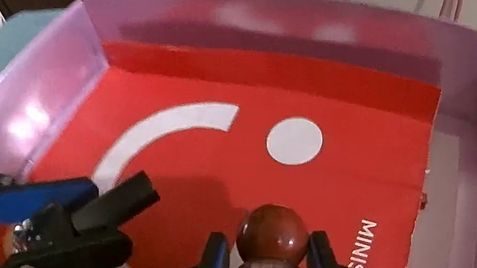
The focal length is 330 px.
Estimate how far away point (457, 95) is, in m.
0.167
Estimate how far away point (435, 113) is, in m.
0.168
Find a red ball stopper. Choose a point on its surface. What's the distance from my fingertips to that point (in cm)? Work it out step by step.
Where the fingertips would meet: at (268, 248), depth ≈ 12.9 cm
Red ball stopper: at (272, 230), depth ≈ 11.1 cm
Ahead = object depth - fingertip depth = 11.1 - 12.9 = -1.8 cm
Right of the fingertips ≈ 0.1 cm
Down from the fingertips ≈ -1.2 cm
Total distance = √(ahead² + right² + down²) = √((-1.8)² + 0.1² + (-1.2)²) = 2.2 cm
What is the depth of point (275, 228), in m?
0.111
